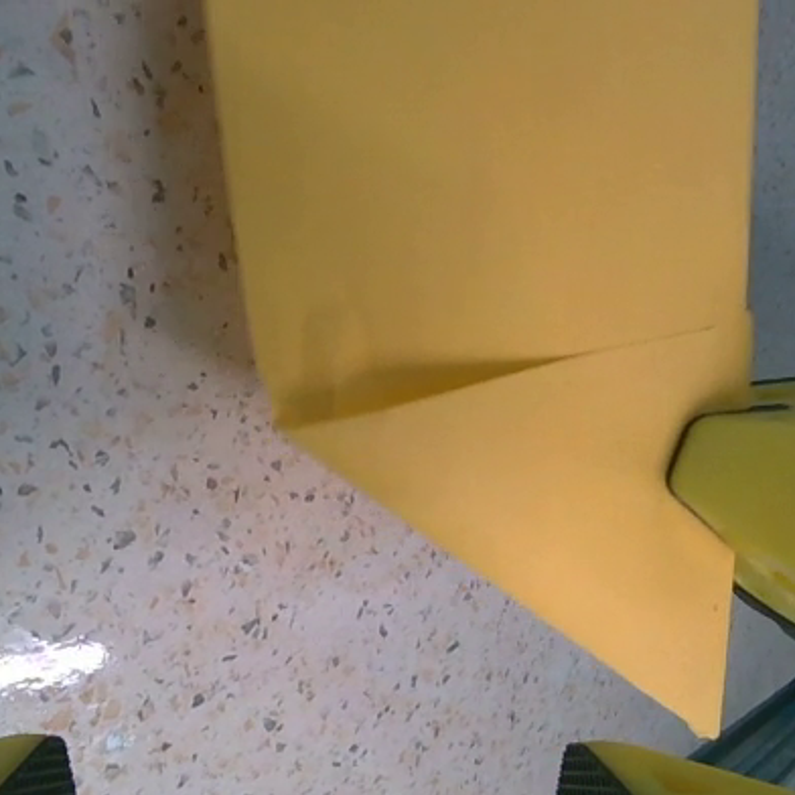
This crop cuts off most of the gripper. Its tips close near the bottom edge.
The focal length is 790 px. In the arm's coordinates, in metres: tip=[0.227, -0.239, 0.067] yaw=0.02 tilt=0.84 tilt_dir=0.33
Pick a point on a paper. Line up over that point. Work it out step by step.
Paper: pixel (491, 197)
Where the gripper would land: (63, 631)
Gap right in the picture ≈ 0.058 m
Gap up in the picture ≈ 0.070 m
Picture right, in the arm's axes = (cos(yaw), sin(yaw)) = (cos(0.02), sin(0.02)) = (1.000, 0.020)
Picture up, in the arm's axes = (-sin(yaw), cos(yaw)) = (-0.020, 1.000)
Move = gap right × picture right + gap up × picture up = 0.058 × (1.000, 0.020) + 0.070 × (-0.020, 1.000) = (0.057, 0.071) m
Goal = tip + move = (0.227, -0.239) + (0.057, 0.071) = (0.284, -0.168) m
Length of the move = √(0.057² + 0.071²) = 0.091 m
Lined up to begin with (within 0.02 m)? 0.091 ≥ 0.02, so no
